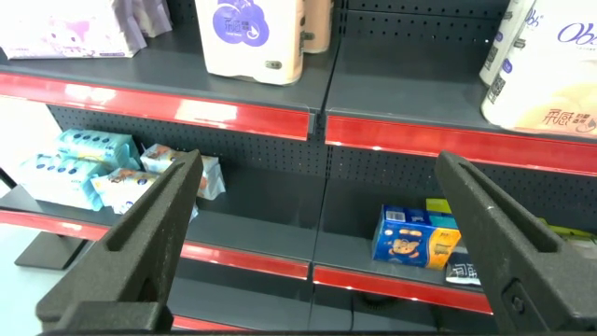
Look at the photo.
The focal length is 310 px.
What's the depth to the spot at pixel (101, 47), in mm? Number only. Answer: 500
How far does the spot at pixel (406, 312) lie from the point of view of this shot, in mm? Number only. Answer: 927
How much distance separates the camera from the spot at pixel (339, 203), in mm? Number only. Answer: 793
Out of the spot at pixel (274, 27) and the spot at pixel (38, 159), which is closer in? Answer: spot at pixel (274, 27)
